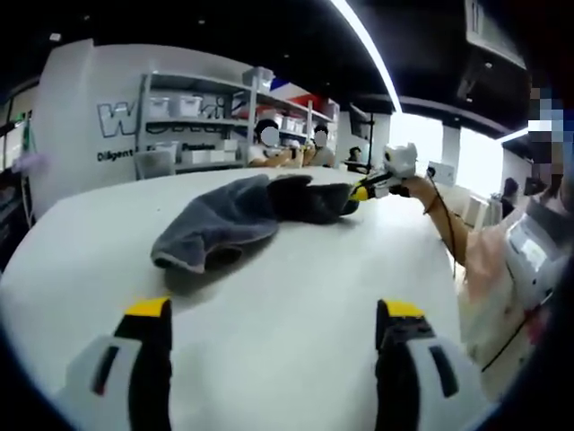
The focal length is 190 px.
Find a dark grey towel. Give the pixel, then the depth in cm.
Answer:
(235,215), 30.7 cm

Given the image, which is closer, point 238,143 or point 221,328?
point 221,328

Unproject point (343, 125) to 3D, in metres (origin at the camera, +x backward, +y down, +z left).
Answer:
(-5.486, -2.994, -2.024)

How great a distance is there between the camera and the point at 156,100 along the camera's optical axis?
4.558ft

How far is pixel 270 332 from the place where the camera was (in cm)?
14.3

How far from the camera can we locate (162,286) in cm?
17.3

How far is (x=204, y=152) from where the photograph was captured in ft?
6.885

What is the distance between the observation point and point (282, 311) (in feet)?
0.554

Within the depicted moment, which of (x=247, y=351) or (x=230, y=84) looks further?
(x=230, y=84)

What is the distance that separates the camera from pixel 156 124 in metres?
1.860

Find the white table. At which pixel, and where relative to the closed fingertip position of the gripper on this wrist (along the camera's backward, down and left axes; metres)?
(296, 296), offset (-0.066, 0.037, -0.018)

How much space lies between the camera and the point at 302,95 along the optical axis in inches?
163.55

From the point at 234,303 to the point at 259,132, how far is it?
5.884 feet

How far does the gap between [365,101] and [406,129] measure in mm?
1608

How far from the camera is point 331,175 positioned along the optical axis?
128.1 centimetres

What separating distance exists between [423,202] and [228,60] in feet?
11.536

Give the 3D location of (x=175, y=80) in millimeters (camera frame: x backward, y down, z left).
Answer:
(-1546, -1625, 1278)

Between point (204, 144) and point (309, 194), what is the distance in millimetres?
2723
